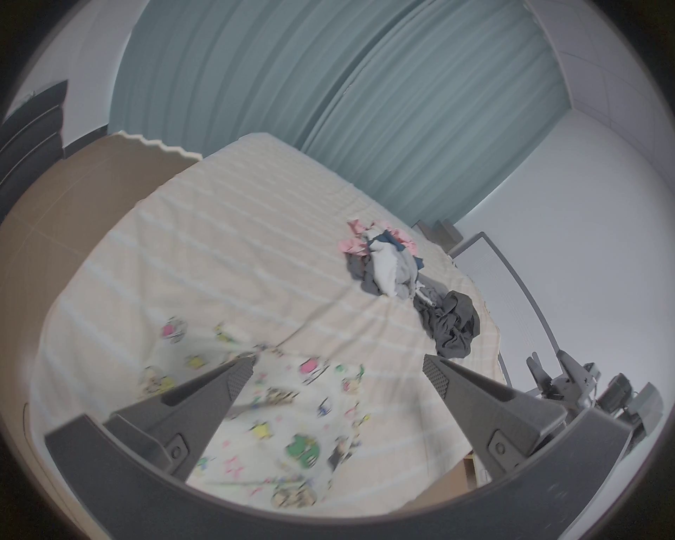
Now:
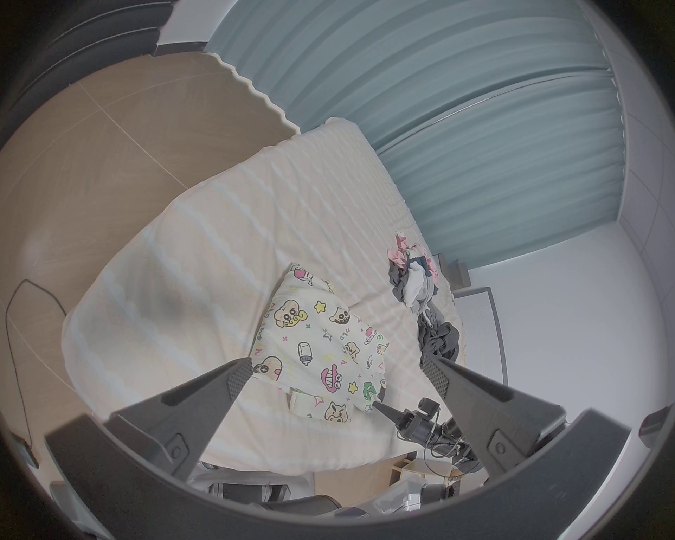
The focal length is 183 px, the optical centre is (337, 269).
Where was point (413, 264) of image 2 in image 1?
[374, 244]
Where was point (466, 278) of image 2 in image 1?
[455, 234]
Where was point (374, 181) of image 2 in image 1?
[300, 176]
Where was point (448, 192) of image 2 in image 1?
[395, 156]
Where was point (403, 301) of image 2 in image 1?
[382, 293]
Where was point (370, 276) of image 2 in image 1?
[314, 285]
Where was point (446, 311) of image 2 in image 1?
[448, 277]
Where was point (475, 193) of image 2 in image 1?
[423, 144]
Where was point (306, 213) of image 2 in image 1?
[189, 247]
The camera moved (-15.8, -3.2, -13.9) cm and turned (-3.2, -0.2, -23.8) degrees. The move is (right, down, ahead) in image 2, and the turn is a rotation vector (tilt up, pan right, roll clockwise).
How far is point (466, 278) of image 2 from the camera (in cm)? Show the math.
Same point in image 1: (455, 234)
Lens distortion: too large to triangulate
Depth ≈ 184.5 cm
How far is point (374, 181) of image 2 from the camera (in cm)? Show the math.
Same point in image 1: (300, 176)
Lens distortion: too large to triangulate
Depth ≈ 86.7 cm
